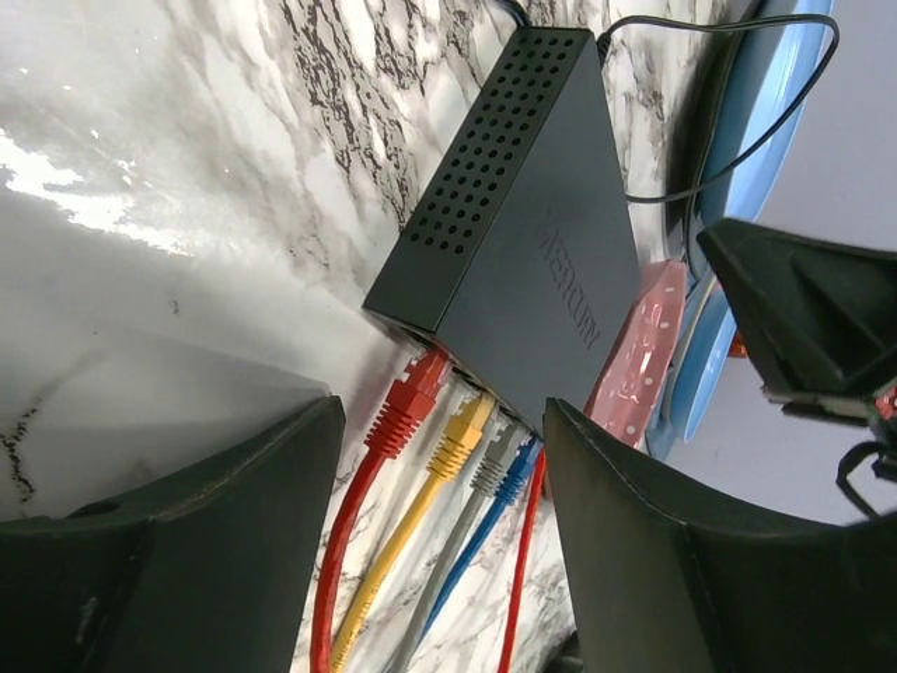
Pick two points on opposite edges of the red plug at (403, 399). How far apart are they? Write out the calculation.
Actual span: about 1.4 cm
Opposite edges: (388, 392), (430, 412)
Span in the image = sqrt((430 - 388)^2 + (412 - 392)^2) = 47 px
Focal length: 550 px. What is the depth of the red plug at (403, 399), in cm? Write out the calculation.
Depth = focal length * actual span / span in the image = 550 * 1.4 / 47 = 16.4 cm
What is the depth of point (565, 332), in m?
0.216
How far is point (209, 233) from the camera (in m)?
0.105
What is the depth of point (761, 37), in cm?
31.9
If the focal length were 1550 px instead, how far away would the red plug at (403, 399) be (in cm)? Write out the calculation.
Depth = focal length * actual span / span in the image = 1550 * 1.4 / 47 = 46.2 cm
